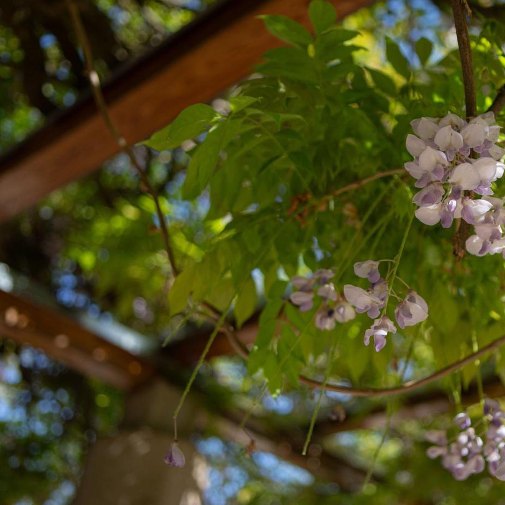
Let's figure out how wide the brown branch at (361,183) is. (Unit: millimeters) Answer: 4 mm or so.
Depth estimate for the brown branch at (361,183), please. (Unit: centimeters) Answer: Depth: 74.5 cm.
